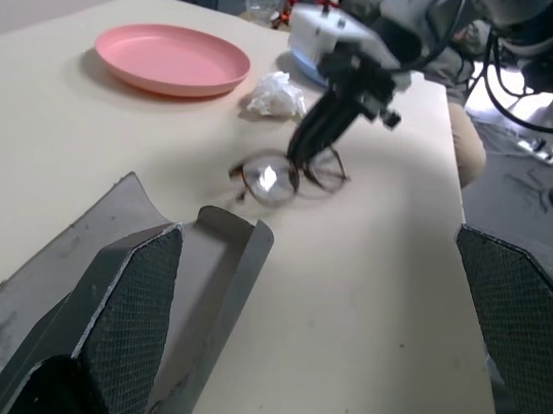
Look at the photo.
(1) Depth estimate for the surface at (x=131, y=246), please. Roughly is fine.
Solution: 3in
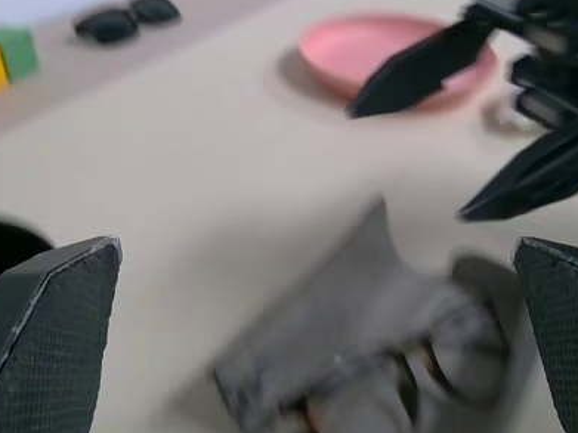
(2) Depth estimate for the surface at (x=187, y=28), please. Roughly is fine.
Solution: 27in
